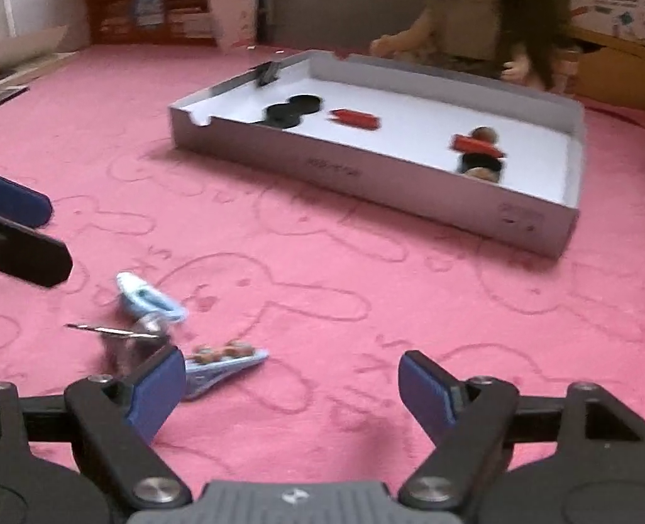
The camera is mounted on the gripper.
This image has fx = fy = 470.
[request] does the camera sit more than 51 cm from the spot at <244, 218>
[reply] No.
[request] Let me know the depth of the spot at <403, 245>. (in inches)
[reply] Roughly 10.3 in.
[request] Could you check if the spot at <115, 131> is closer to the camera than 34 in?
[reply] Yes.
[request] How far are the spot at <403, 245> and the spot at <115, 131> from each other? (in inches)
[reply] Roughly 11.7 in.
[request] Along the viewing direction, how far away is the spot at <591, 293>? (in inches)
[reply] Roughly 9.0 in.
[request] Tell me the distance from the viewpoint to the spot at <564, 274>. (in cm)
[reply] Roughly 24.1 cm.
